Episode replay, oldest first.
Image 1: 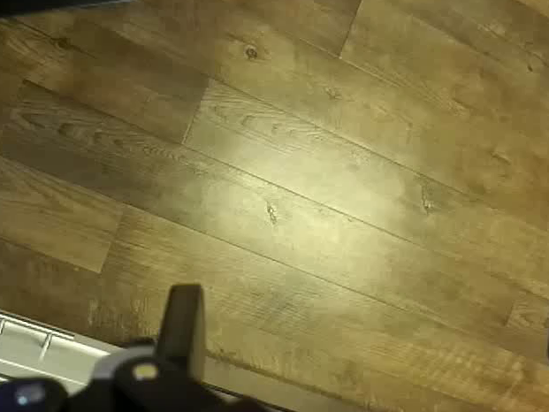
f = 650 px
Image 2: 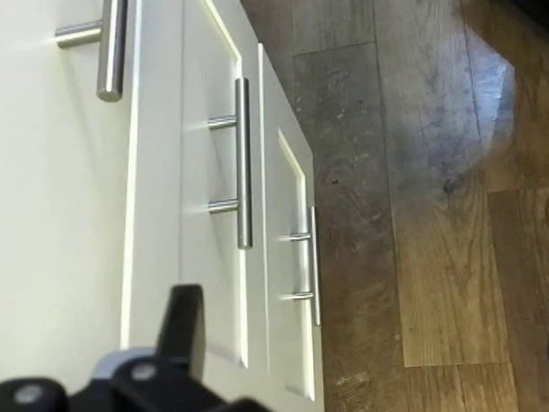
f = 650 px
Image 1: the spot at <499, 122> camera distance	1.6 m
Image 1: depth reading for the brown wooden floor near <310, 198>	1.4 m
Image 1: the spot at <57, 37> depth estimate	1.3 m
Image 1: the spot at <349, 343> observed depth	1.5 m
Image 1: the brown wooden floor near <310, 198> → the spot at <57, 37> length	0.6 m
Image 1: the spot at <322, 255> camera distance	1.5 m
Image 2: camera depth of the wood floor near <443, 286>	1.0 m
